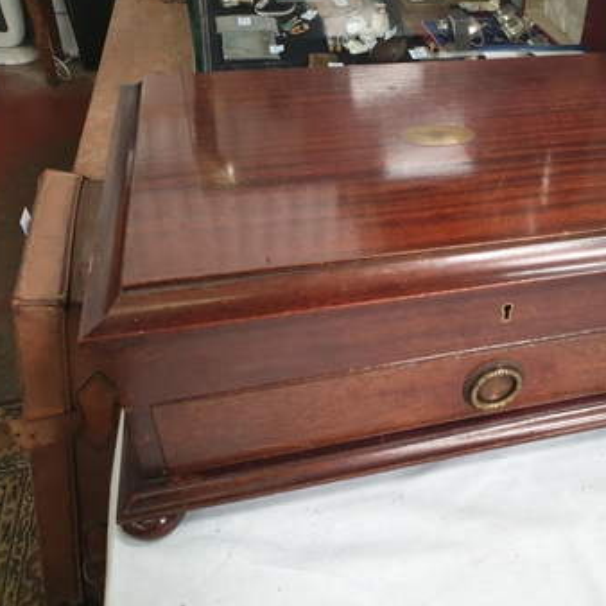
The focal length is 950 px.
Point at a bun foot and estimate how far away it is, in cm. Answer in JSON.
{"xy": [153, 526], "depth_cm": 59.0}
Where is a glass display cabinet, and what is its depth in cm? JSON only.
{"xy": [395, 0], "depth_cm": 103.0}
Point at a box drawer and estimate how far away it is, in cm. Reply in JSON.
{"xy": [449, 386], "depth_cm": 61.2}
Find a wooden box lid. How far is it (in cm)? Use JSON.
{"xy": [395, 178], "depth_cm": 61.7}
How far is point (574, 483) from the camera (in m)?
0.655
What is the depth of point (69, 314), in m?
0.652
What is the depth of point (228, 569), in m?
0.591
